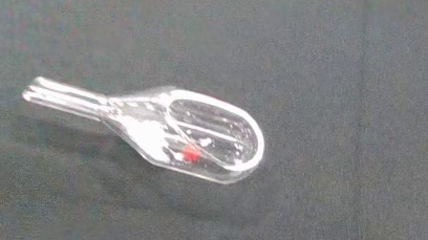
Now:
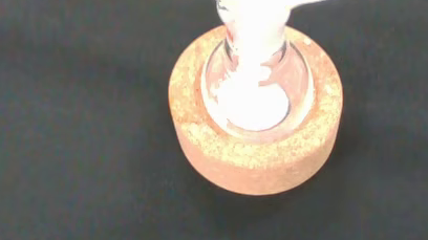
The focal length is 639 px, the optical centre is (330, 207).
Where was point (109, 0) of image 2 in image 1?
out of view
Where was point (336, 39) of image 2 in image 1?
out of view
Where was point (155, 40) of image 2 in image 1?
out of view
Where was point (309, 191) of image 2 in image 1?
out of view
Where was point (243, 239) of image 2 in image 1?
out of view
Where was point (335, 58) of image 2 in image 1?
out of view
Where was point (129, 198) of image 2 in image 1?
out of view
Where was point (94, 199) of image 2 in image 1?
out of view
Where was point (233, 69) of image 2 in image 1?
out of view
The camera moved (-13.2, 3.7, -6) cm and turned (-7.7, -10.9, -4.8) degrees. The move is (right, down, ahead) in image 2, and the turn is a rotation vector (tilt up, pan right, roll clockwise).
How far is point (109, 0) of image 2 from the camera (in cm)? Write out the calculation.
Match in image 1: out of view, so can't triangulate
Depth by eye ≈ 33.6 cm
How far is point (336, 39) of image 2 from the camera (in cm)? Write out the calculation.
Match in image 1: out of view, so can't triangulate
Depth by eye ≈ 34.2 cm
